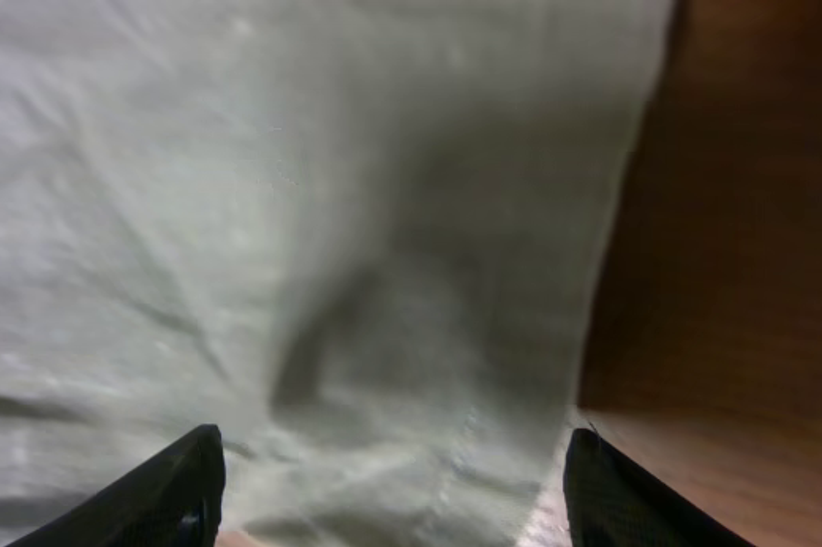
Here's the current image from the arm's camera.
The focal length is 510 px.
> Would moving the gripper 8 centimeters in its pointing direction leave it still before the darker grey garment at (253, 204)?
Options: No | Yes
No
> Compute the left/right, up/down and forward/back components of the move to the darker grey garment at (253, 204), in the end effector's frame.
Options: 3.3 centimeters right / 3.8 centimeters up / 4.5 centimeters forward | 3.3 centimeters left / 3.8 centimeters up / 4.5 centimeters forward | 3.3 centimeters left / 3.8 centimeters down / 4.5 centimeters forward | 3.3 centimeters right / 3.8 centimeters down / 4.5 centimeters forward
3.3 centimeters left / 3.8 centimeters up / 4.5 centimeters forward
